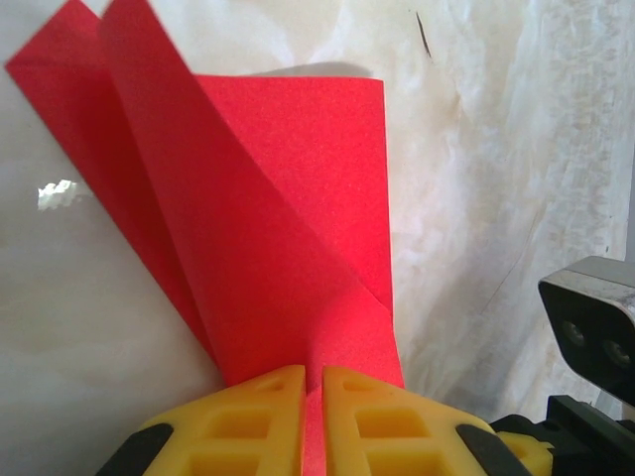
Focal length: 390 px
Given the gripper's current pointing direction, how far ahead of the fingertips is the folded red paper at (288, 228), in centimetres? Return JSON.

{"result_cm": 0.6}

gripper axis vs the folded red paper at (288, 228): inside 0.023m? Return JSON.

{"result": false}

